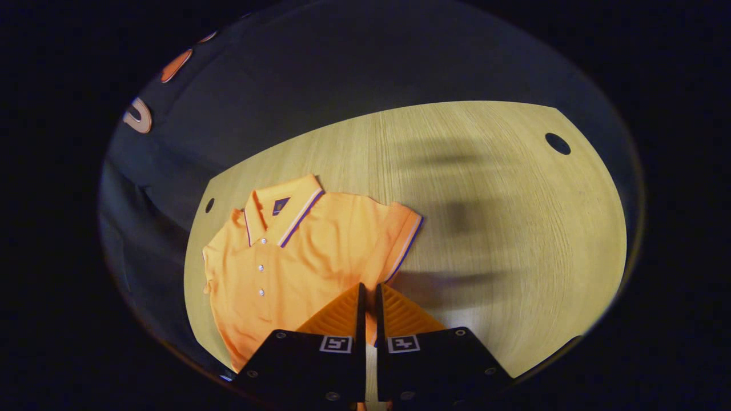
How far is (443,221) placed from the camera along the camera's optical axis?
0.181 metres

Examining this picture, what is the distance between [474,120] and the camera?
22.4 centimetres

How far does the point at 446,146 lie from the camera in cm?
22.0

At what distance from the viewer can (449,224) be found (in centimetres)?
17.8

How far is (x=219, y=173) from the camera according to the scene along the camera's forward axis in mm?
478

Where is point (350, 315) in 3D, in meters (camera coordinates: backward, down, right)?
(-0.089, 0.069, -0.009)

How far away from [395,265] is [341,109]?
0.312 m

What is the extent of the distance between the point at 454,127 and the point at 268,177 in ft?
1.166

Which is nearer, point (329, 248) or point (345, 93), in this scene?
point (329, 248)

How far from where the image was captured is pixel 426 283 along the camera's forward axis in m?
0.159

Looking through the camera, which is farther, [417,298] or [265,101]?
[265,101]

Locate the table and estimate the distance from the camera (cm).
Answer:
[514, 228], 14.7 cm

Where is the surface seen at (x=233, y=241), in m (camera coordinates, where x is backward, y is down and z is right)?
(-0.271, 0.066, -0.248)

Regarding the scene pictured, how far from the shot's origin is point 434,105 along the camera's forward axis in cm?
26.5

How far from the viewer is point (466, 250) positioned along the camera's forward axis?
15.9 cm

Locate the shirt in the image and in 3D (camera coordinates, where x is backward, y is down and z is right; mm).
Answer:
(297, 257), at (-220, 70, -91)

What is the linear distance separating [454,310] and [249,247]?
30.8 cm

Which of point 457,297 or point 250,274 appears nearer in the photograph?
point 457,297

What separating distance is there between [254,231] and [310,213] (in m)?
0.118
